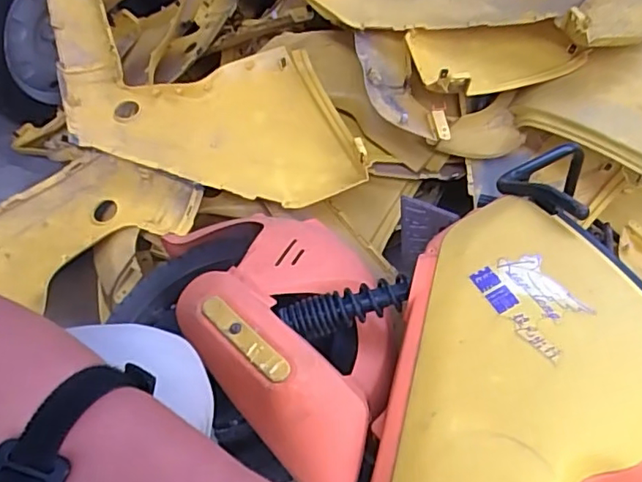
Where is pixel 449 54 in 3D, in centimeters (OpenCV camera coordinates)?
(23.4, -33.9, 99.2)

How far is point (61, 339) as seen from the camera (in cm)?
32.8

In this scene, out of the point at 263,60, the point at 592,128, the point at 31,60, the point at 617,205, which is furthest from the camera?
the point at 31,60

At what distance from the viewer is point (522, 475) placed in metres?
0.534

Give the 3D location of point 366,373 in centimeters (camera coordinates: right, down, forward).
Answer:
(5.6, 16.0, 69.6)

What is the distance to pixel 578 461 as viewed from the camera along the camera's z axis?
0.534 metres

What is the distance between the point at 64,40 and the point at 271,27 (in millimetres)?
400

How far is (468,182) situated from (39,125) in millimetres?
961

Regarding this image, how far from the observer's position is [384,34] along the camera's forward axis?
100.5 centimetres

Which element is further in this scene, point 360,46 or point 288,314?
point 360,46

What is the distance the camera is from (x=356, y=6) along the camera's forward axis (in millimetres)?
996

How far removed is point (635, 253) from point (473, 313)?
2.031ft

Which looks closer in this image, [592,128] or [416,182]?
[592,128]

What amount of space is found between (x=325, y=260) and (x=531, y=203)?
0.285 meters

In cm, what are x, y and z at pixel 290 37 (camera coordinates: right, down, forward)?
(-5.9, -39.7, 109.1)

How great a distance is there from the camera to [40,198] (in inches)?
38.99

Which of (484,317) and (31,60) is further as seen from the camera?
(31,60)

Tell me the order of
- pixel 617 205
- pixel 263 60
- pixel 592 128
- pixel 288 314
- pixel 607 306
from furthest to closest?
pixel 617 205 → pixel 263 60 → pixel 592 128 → pixel 288 314 → pixel 607 306

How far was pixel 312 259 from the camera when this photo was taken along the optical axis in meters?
0.776

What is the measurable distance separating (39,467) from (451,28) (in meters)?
0.936

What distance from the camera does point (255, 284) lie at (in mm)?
736

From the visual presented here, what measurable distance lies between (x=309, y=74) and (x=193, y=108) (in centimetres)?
21.4

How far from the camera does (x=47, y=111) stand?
1.325m
